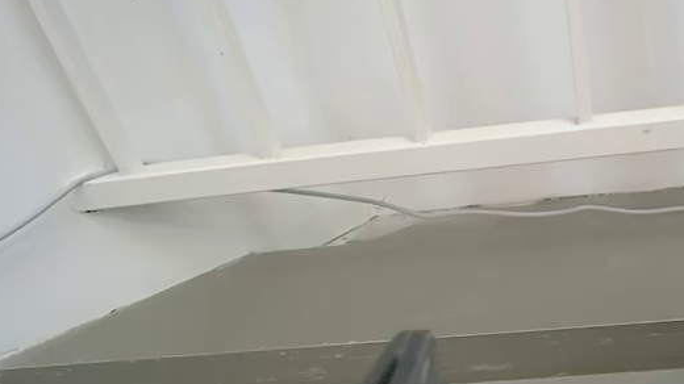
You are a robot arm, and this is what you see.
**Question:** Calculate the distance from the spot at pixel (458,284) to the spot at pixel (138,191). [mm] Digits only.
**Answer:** 425

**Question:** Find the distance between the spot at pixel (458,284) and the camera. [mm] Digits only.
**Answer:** 837

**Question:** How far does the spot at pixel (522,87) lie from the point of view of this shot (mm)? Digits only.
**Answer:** 965

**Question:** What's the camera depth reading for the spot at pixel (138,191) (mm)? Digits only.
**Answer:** 941

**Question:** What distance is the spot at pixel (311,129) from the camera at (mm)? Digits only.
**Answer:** 1080

